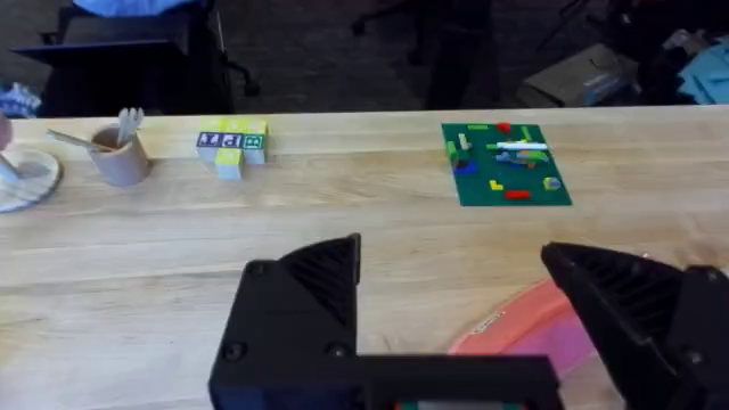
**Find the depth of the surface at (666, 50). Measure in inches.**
81.7 in.

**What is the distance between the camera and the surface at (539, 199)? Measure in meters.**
0.582 m.

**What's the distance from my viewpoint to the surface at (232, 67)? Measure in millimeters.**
1759 mm.

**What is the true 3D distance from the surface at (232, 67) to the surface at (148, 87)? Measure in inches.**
26.5 in.

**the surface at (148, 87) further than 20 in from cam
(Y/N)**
Y.

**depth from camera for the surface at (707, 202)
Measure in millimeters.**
605 mm.

